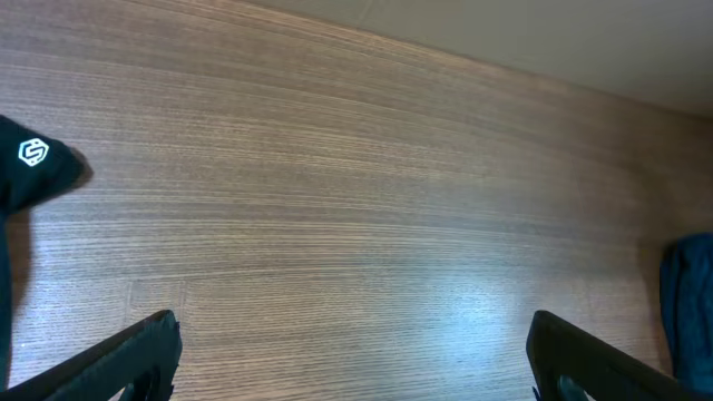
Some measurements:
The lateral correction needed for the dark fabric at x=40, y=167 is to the left.
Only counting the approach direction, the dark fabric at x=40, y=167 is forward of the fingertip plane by 16 cm.
